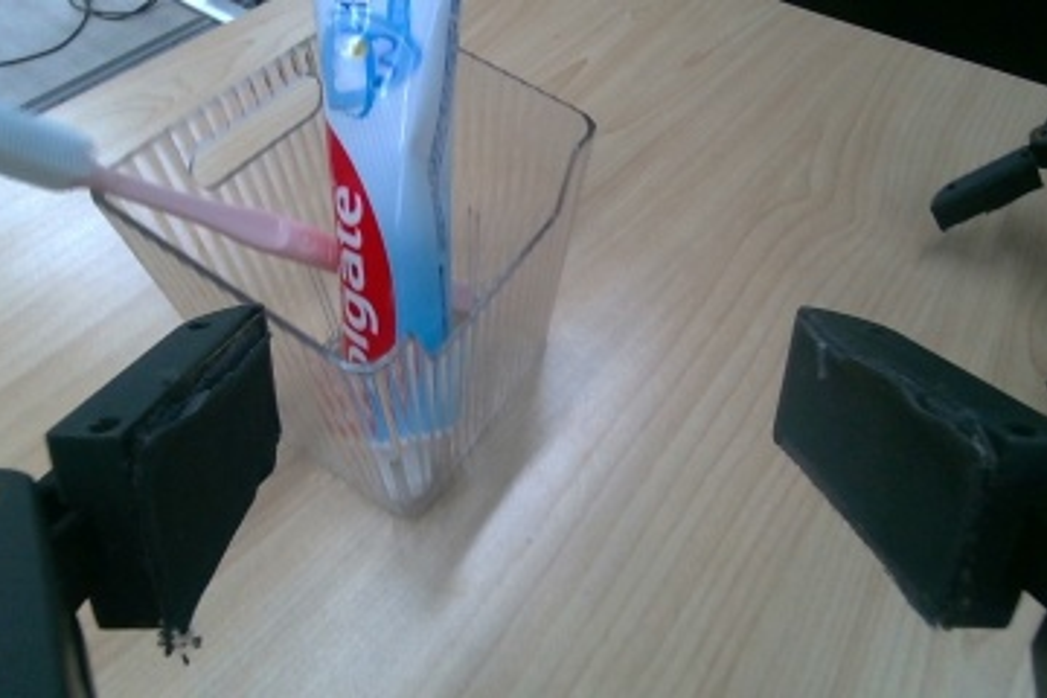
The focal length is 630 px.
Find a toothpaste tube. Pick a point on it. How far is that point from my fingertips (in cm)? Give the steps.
Where the fingertips would meet: pixel (545, 360), depth ≈ 11.2 cm
Toothpaste tube: pixel (388, 42), depth ≈ 17.5 cm
Ahead = object depth - fingertip depth = 17.5 - 11.2 = 6.3 cm
Right of the fingertips ≈ -3.8 cm
Down from the fingertips ≈ -8.7 cm
Total distance = √(ahead² + right² + down²) = √(6.3² + (-3.8)² + (-8.7)²) = 11.4 cm
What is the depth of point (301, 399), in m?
0.186
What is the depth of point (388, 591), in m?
0.211
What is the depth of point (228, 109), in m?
0.189
